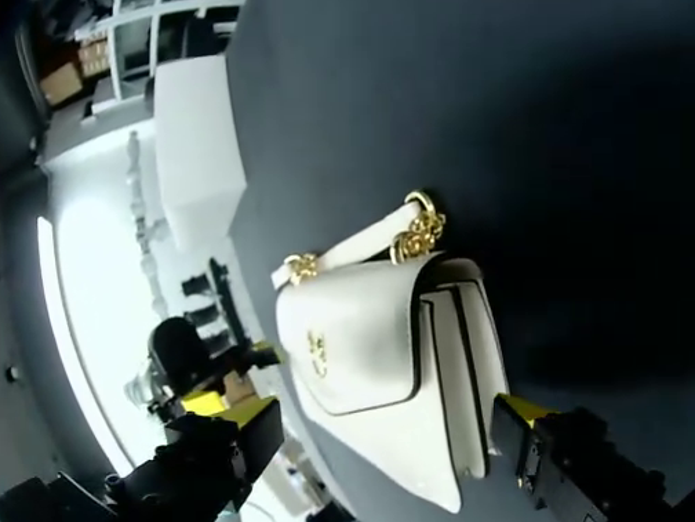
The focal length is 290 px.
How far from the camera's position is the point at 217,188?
434mm

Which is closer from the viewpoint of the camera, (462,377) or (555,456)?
(555,456)

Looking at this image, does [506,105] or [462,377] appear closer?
[506,105]

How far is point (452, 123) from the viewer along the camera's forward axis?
12.4 centimetres

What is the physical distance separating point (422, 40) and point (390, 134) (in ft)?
0.200

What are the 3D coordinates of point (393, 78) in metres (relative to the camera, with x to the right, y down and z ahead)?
(0.023, -0.107, 0.145)

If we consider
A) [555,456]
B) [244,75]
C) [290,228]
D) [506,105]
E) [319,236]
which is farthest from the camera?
[244,75]

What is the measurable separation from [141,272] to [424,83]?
2.141 meters

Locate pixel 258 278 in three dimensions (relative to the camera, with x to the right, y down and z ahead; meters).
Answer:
(-0.169, 0.030, 0.536)

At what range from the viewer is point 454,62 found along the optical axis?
110 mm

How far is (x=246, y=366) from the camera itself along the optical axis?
0.316 metres

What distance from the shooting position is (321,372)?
18.1 centimetres

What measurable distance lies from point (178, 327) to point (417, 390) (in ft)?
1.043

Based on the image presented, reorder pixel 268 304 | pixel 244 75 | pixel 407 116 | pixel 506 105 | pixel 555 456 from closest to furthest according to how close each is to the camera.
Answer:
pixel 555 456 → pixel 506 105 → pixel 407 116 → pixel 244 75 → pixel 268 304

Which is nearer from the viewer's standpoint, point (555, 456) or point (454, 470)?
point (555, 456)

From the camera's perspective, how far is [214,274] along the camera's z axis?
1.728 meters

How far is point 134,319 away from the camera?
161.8 centimetres

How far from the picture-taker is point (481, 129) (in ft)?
0.366

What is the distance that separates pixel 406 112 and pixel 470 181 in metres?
0.056

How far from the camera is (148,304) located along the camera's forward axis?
167.6 centimetres

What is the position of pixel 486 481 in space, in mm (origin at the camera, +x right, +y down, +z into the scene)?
(101, 167, 157)

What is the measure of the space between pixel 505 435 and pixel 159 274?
2.165 meters

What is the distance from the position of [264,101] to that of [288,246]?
18.8 centimetres
